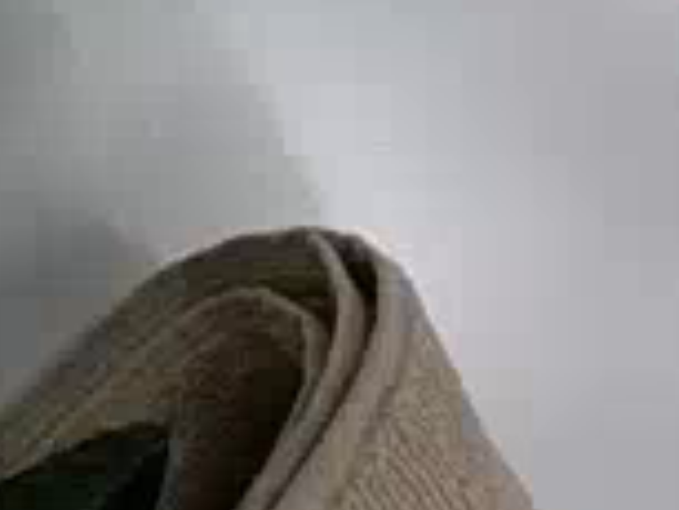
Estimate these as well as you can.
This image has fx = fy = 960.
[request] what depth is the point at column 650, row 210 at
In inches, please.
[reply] 14.7in
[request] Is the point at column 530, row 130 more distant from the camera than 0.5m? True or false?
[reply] False
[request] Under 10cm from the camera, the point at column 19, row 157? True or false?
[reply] False
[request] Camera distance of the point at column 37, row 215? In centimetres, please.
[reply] 20.5cm
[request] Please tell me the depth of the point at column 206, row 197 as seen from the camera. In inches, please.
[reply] 9.1in
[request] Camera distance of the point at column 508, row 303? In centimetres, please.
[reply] 31.4cm
